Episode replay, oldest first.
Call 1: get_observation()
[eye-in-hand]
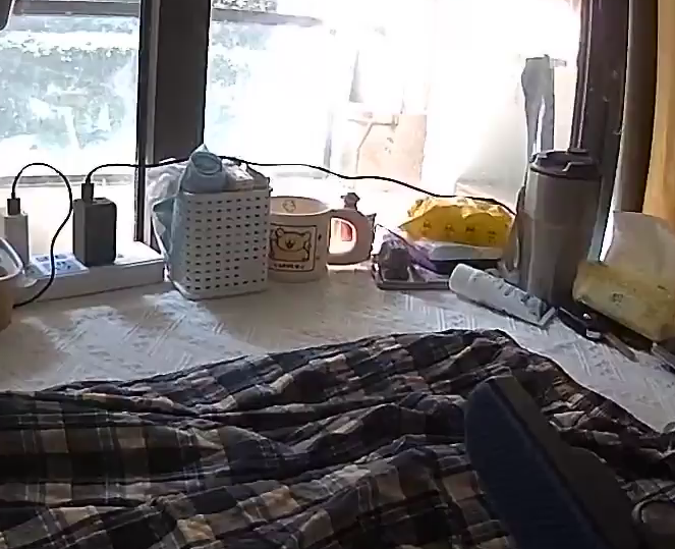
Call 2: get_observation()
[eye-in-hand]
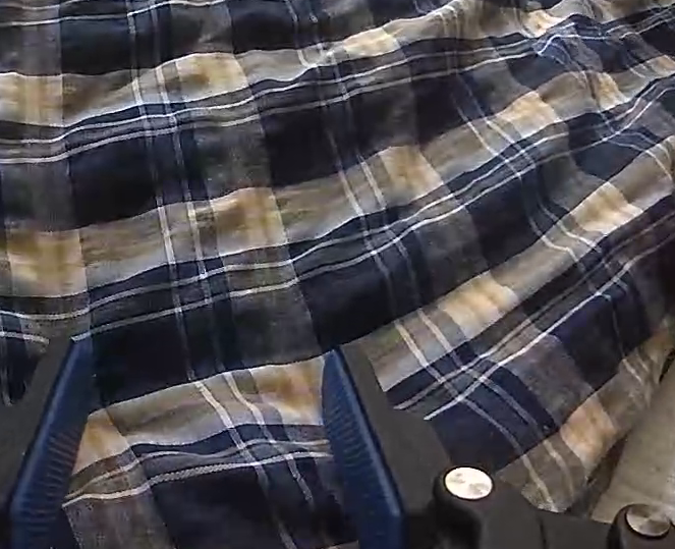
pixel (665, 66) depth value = 206 millimeters
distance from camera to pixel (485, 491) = 82 millimeters
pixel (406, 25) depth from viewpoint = 179 millimeters
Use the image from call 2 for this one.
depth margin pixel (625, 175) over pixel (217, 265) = 31 millimeters
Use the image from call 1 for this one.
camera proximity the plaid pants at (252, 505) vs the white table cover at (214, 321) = The plaid pants
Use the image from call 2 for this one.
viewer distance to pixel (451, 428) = 116 millimeters
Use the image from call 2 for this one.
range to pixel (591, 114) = 176 millimeters
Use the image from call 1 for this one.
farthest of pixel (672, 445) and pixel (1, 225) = Pixel (1, 225)
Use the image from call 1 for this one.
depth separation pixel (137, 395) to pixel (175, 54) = 293 millimeters
